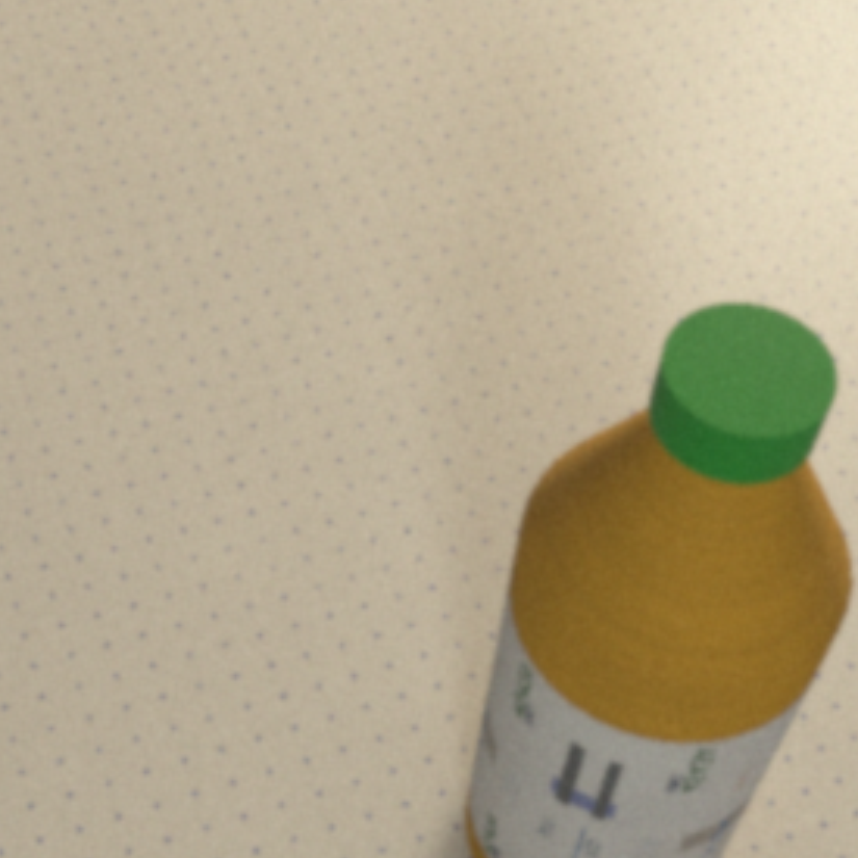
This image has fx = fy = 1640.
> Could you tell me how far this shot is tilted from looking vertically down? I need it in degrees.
approximately 39°
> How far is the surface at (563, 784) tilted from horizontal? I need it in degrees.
approximately 90°
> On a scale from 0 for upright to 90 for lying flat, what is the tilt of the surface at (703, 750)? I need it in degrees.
approximately 0°
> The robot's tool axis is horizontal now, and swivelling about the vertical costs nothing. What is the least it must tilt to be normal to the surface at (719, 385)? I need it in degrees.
approximately 90°
